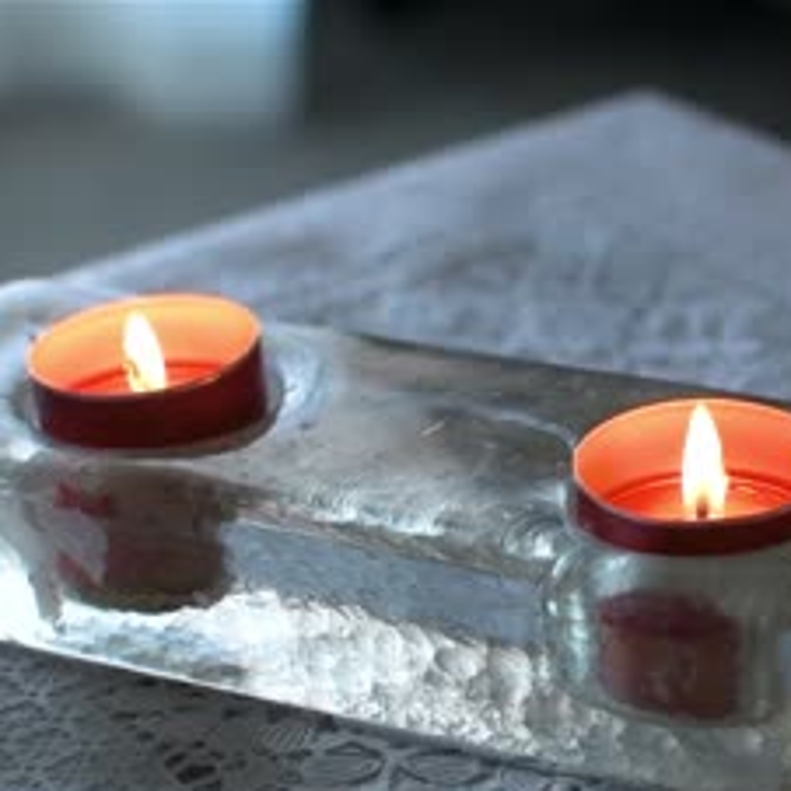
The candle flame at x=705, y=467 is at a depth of 21 inches.
